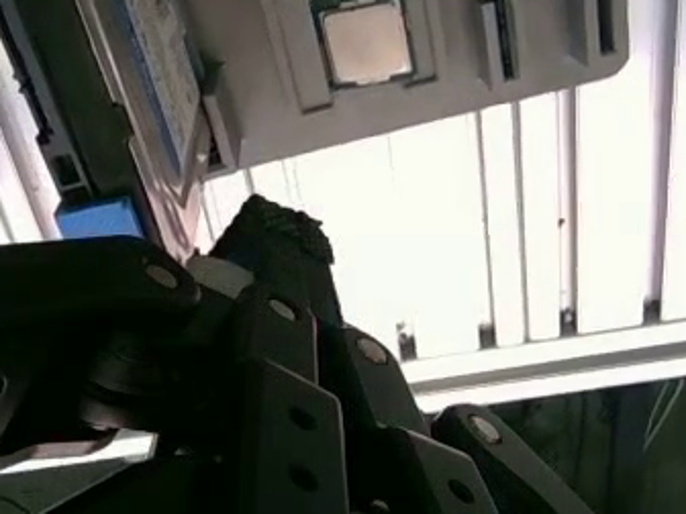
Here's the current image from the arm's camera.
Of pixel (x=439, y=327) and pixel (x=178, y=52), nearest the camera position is pixel (x=178, y=52).
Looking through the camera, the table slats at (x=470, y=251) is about 398 millimeters away.
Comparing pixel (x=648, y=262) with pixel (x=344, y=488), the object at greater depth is pixel (x=648, y=262).
